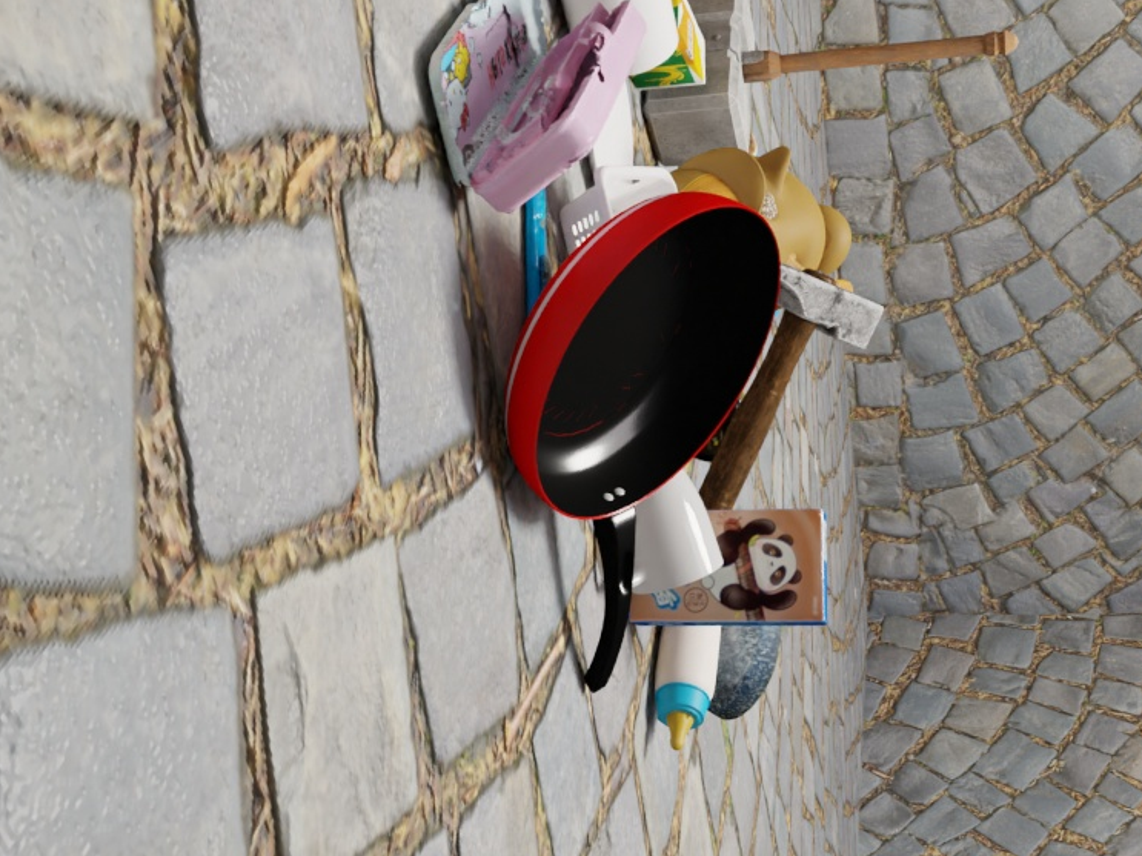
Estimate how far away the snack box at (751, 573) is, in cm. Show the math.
Edge pixels: (634, 593), (826, 591)
Physical size ≈ 14.8 cm
Size in the image = √((826 - 634)² + (593 - 591)²) = 192 px
Focal length ≈ 1410 px
Depth = focal length · physical size / size in the image = 1410 · 14.8 / 192 = 108.7 cm
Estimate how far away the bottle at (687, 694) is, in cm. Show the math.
Edge pixels: (690, 625), (677, 749)
Physical size ≈ 10.3 cm
Size in the image = √((690 - 677)² + (749 - 625)²) = 125 px
Depth = focal length · physical size / size in the image = 1410 · 10.3 / 125 = 116.2 cm
